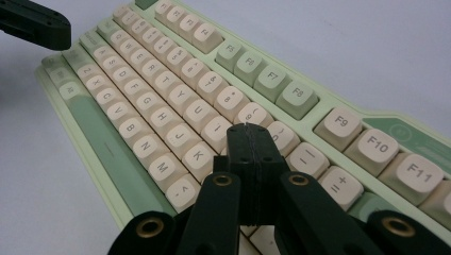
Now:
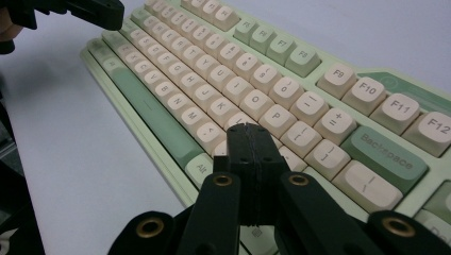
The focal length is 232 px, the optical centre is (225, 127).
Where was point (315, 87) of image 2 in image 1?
[312, 134]
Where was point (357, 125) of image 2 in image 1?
[365, 191]
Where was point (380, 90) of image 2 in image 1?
[393, 148]
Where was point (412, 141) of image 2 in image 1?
[434, 218]
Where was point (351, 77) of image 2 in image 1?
[357, 127]
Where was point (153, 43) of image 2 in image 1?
[120, 65]
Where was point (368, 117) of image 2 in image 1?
[378, 179]
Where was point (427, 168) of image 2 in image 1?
out of view
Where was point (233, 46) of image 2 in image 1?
[214, 75]
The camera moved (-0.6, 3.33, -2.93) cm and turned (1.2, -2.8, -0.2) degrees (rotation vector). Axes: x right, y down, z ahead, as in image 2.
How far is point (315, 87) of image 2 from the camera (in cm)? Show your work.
Same point in image 1: (312, 134)
Lens distortion: small
With the camera's turn undone = (312, 134) rotated by (-1.2, 2.8, 0.2) degrees = (325, 139)
Parallax in y = 139 - 87 = 52 px
Pixels from centre = 139 - 127 = 12 px
Depth = (focal length * move down - pixels from centre * move ahead) / parallax = (232 * 3.33 - 12 * (-2.93)) / 52 = (772.56 - (-35.16)) / 52 = 807.72 / 52 = 15.5 cm
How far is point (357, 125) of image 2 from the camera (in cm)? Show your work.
Same point in image 1: (365, 191)
Lens distortion: small
With the camera's turn undone = (365, 191) rotated by (-1.2, 2.8, 0.2) degrees = (382, 199)
Parallax in y = 199 - 125 = 74 px
Pixels from centre = 199 - 127 = 72 px
Depth = (focal length * move down - pixels from centre * move ahead) / parallax = (232 * 3.33 - 72 * (-2.93)) / 74 = (772.56 - (-210.96)) / 74 = 983.52 / 74 = 13.3 cm
